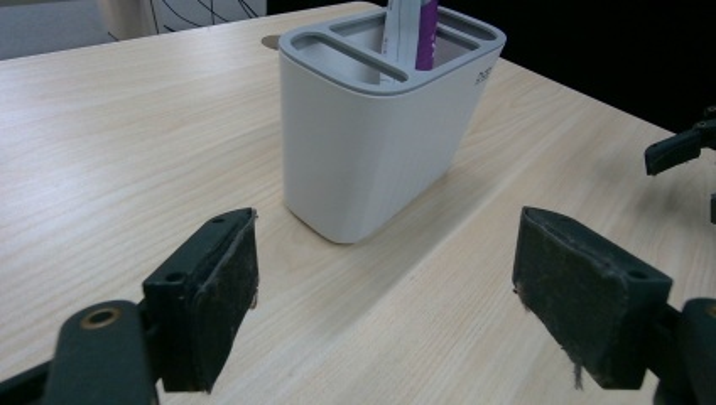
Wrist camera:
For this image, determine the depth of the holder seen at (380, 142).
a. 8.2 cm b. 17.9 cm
b
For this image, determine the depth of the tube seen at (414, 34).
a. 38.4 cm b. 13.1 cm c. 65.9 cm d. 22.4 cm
d
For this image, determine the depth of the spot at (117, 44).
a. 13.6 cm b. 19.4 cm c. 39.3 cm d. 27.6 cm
c
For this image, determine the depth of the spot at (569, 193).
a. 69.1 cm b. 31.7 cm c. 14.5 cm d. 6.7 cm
b
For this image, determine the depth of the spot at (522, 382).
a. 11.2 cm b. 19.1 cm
b
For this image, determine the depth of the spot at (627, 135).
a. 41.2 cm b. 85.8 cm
a
